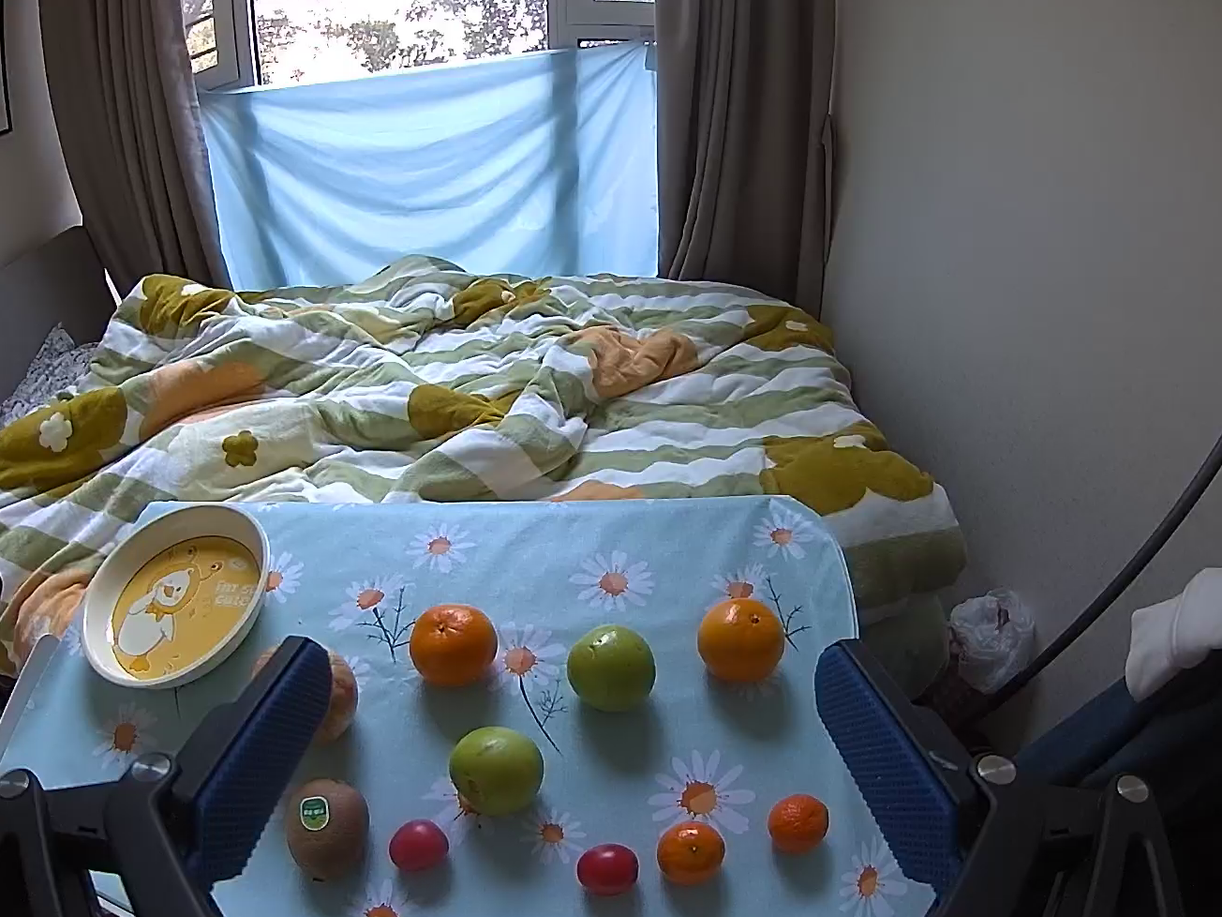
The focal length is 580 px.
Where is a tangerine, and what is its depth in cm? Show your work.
Position in the image: (451, 638)
Edges: (409, 645), (496, 645)
Apparent size = 496 - 409 = 87 px
True size: about 5.7 cm
Depth = focal length * true size / apparent size = 580 * 5.7 / 87 = 38.0 cm
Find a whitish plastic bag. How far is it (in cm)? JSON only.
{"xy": [991, 630], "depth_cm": 64.9}
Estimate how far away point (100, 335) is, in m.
1.254
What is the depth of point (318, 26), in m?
1.104
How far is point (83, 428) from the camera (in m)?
0.782
